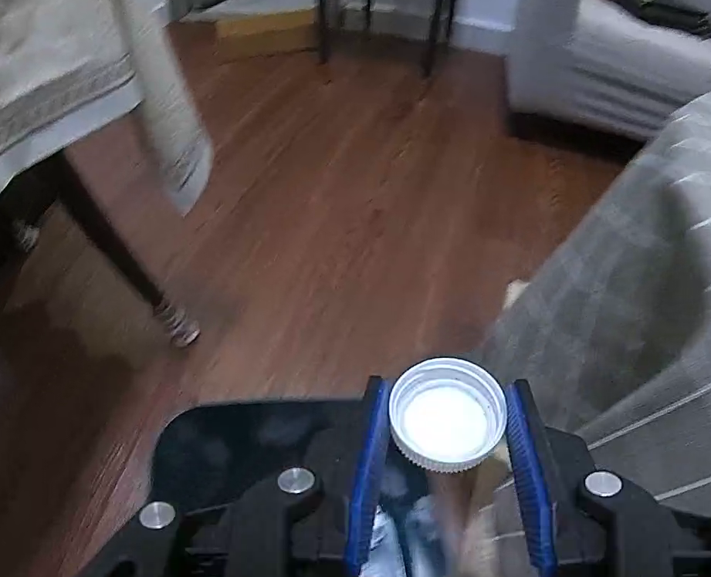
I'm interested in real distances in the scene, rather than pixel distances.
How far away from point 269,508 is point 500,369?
11.65 inches

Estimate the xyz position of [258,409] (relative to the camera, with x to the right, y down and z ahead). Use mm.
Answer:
(-83, 99, 381)

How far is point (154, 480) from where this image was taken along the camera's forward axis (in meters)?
0.332

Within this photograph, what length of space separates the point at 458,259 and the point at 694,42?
832 mm

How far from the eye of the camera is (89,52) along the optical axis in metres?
0.319

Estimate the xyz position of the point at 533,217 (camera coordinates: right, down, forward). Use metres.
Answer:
(0.364, -0.147, 0.924)

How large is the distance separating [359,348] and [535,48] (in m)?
0.754

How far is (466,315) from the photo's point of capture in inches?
30.37

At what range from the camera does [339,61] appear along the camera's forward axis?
1.433 meters

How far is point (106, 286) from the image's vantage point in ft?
2.737

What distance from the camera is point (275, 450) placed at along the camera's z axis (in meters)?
0.441

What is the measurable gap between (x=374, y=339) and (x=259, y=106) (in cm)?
81.8

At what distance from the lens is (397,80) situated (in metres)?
1.327

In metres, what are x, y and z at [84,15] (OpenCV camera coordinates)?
(-0.239, -0.217, 0.300)

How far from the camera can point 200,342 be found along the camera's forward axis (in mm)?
751

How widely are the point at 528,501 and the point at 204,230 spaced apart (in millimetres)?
919

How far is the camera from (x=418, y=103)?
1.236 m

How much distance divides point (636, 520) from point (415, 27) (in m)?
1.782

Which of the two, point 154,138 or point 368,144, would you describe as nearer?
point 154,138

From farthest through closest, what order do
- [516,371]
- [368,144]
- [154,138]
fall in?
[368,144] > [154,138] > [516,371]

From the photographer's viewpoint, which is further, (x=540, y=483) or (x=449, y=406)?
(x=449, y=406)

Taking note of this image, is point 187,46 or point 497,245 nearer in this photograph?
point 497,245

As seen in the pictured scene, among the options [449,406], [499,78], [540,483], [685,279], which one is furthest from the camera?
[499,78]
